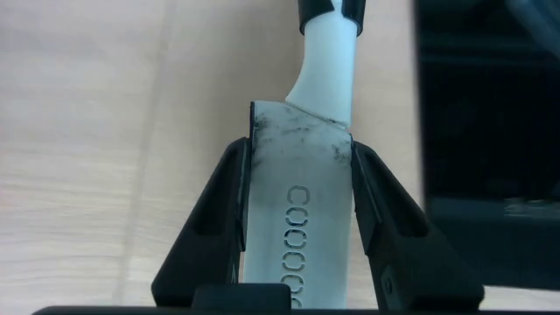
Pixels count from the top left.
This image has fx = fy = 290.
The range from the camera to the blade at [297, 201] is one hundred seventeen millimetres.
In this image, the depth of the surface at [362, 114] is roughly two hundred twenty-seven millimetres.
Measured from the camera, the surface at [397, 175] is two hundred fourteen millimetres away.
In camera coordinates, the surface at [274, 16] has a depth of two hundred fifty-four millimetres.
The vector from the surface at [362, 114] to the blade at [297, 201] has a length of one hundred thirty-six millimetres.
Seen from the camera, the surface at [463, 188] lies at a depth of two hundred ten millimetres.
